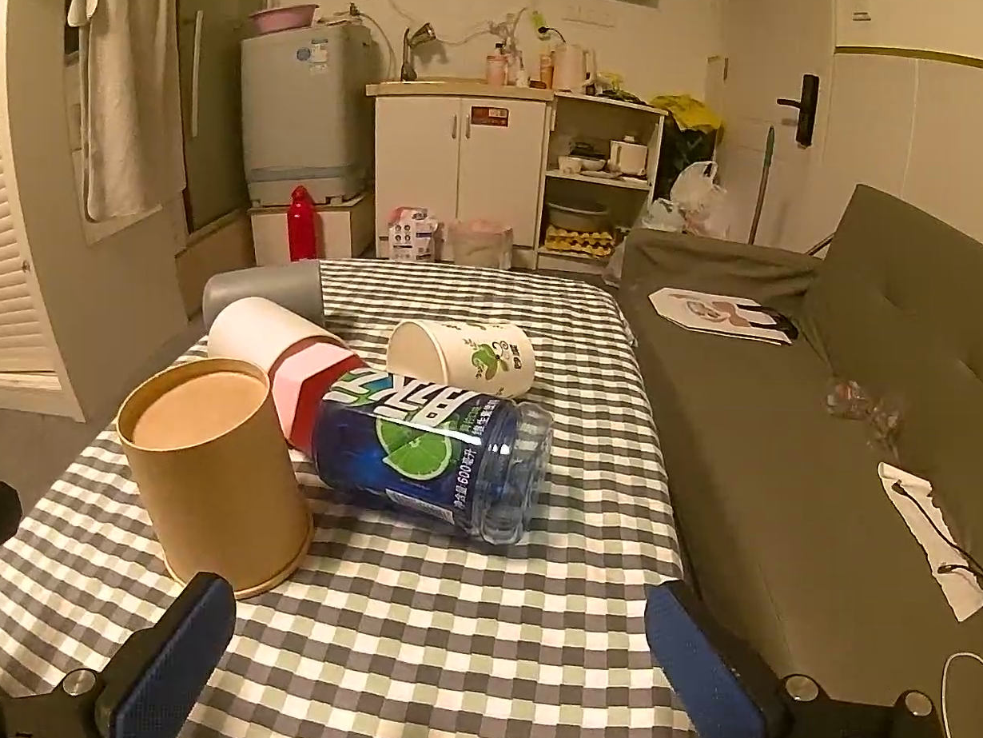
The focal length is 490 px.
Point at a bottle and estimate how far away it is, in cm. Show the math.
Location: (458, 456)
Endpoints: (415, 511), (443, 386)
Size in pixels = √((443 − 415)² + (511 − 386)²) = 128 px
True size ≈ 6.1 cm
Depth = focal length × true size / size in pixels = 490 × 6.1 / 128 = 23.4 cm
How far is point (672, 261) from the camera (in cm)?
105.8
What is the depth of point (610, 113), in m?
1.708
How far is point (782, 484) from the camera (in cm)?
56.7
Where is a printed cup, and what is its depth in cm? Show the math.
Location: (489, 359)
Endpoints: (391, 336), (534, 366)
Size in pixels = √((534 − 391)² + (366 − 336)²) = 146 px
True size ≈ 9.5 cm
Depth = focal length × true size / size in pixels = 490 × 9.5 / 146 = 31.9 cm
